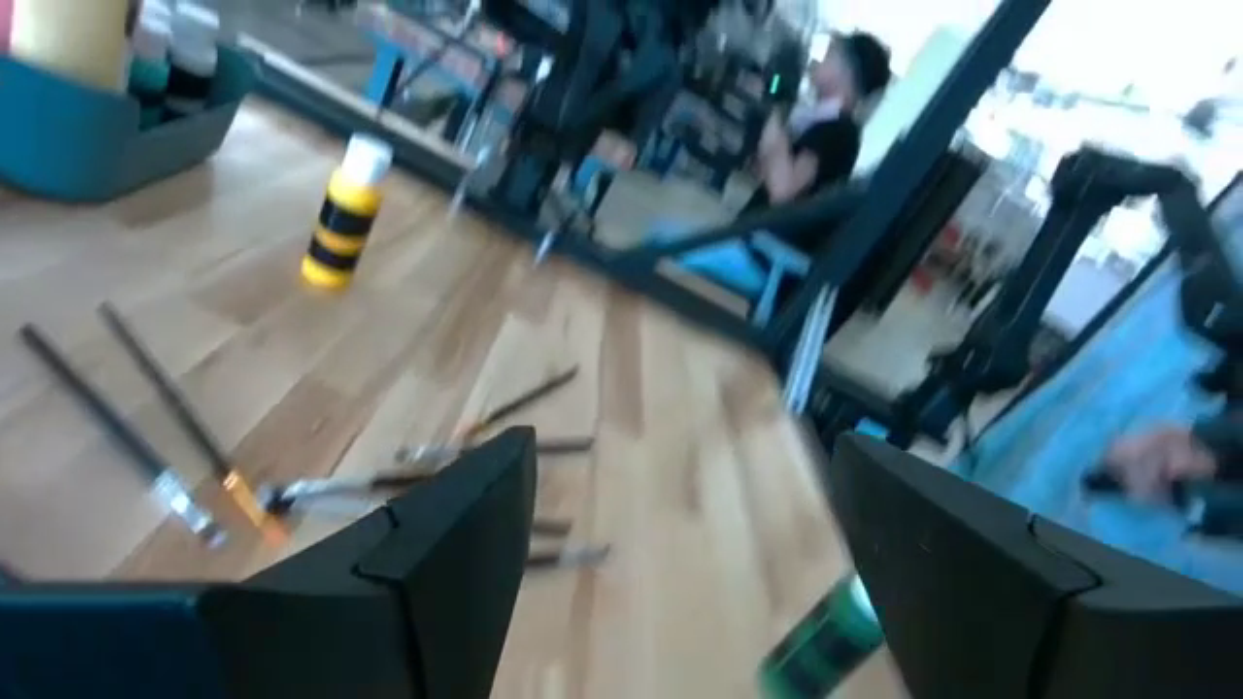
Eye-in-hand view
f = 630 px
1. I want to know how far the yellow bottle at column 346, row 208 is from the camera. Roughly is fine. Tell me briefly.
The camera is 41 centimeters from the yellow bottle at column 346, row 208.
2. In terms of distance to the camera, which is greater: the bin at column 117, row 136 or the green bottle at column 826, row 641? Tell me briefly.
The bin, by depth.
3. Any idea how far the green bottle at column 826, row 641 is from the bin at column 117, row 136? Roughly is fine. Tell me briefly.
The distance is about 47 centimeters.
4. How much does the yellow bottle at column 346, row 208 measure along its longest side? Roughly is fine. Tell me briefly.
It measures roughly 11 centimeters.
